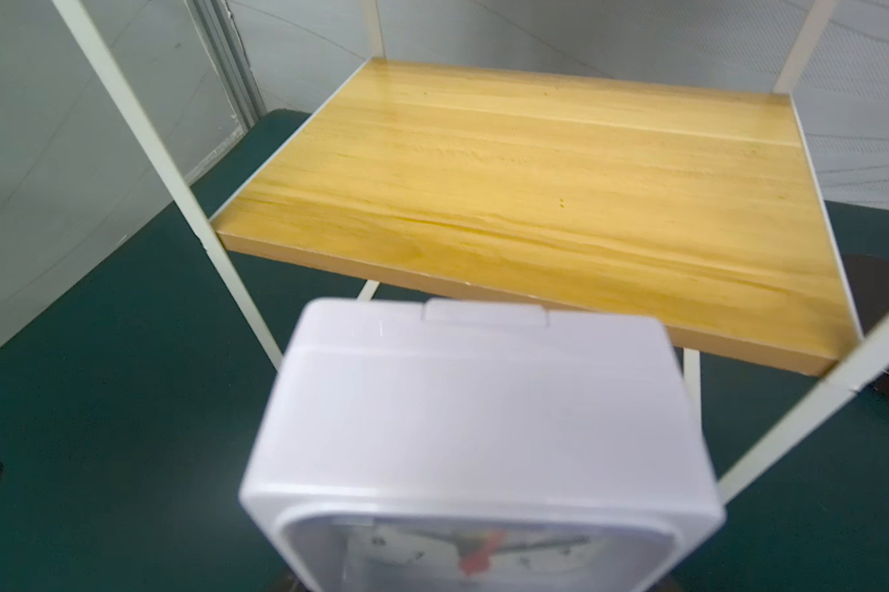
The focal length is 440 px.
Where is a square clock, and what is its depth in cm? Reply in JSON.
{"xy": [514, 449], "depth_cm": 6.0}
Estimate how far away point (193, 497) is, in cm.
31.0
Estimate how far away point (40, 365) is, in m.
0.387
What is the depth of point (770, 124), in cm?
25.0
